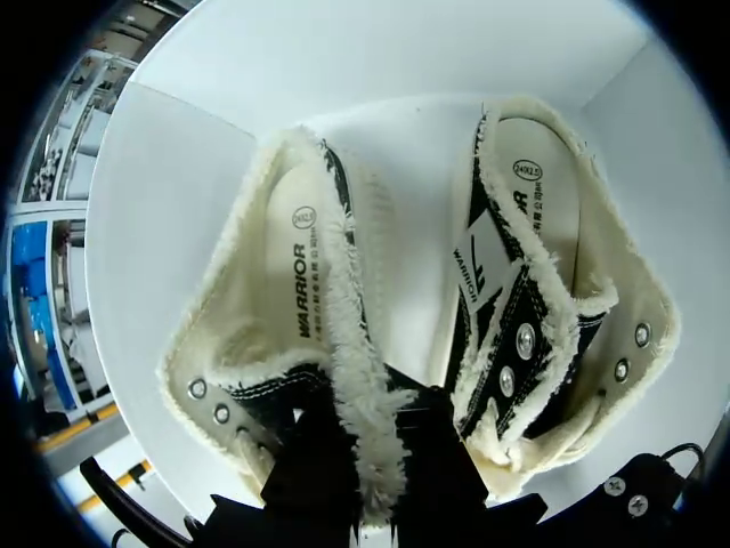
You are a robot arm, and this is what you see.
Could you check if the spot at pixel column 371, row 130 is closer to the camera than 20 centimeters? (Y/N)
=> Y
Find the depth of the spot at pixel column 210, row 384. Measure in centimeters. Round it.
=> 7 centimeters, roughly.
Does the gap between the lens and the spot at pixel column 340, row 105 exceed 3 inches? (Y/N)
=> Y
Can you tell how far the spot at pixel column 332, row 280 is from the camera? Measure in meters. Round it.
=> Estimated at 0.09 meters.
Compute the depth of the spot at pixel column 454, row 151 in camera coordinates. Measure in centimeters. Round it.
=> Approximately 13 centimeters.
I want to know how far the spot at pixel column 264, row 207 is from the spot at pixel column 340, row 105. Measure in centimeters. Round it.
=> Close to 10 centimeters.
